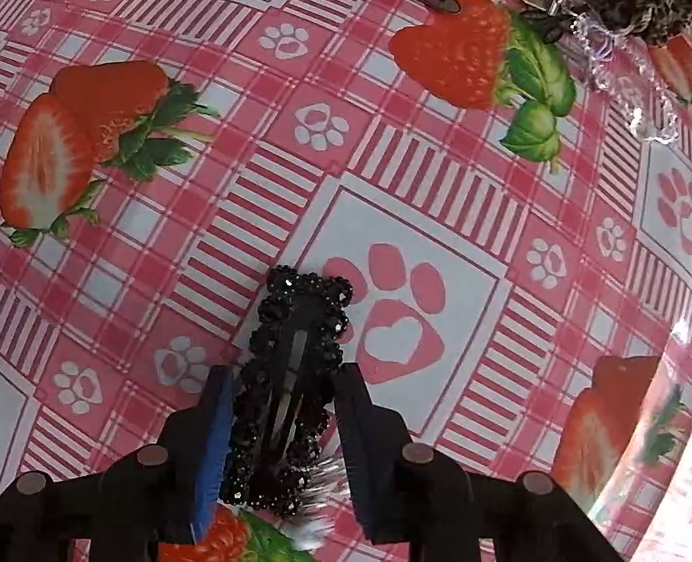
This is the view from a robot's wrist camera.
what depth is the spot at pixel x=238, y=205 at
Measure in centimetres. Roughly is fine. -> It's about 12cm away.
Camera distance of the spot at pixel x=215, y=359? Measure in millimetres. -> 119mm, roughly.
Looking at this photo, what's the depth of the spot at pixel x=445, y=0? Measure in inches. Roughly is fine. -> Roughly 6in from the viewpoint.
